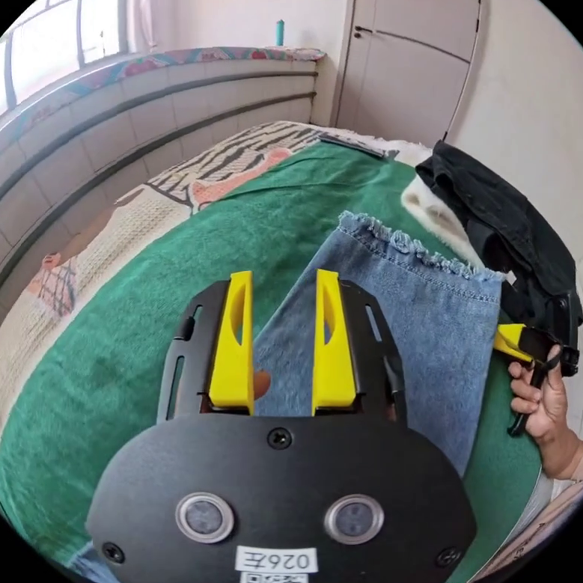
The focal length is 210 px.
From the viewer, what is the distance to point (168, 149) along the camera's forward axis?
0.768 m

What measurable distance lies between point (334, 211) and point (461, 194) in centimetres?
22.6

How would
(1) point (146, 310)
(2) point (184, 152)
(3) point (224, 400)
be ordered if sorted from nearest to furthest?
(3) point (224, 400) < (1) point (146, 310) < (2) point (184, 152)

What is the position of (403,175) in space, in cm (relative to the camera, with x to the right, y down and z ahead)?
(26.1, -26.1, 40.1)

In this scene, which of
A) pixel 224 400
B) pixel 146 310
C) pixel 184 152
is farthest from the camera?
pixel 184 152

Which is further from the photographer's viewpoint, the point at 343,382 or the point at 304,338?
the point at 304,338

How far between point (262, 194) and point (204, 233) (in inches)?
4.64

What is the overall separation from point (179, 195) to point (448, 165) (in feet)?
1.731

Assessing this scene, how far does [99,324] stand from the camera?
0.186 meters

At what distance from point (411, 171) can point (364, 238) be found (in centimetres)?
33.4

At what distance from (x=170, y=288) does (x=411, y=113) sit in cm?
220.6

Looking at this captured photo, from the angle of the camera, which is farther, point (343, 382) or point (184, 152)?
point (184, 152)

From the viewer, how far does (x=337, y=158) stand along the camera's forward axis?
41.3 cm

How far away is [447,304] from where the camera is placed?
0.765ft

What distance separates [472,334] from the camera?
208 millimetres

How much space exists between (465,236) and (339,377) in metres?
0.363

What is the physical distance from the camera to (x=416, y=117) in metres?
1.257

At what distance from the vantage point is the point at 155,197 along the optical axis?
1.101 feet

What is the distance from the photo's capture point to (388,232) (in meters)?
0.271

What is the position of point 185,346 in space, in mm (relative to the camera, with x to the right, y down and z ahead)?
(-43, 22, 77)

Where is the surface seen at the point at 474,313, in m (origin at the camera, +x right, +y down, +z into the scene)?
(0.245, 0.034, 0.221)

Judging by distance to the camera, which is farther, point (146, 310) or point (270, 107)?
point (270, 107)

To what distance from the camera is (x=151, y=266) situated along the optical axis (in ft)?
0.765
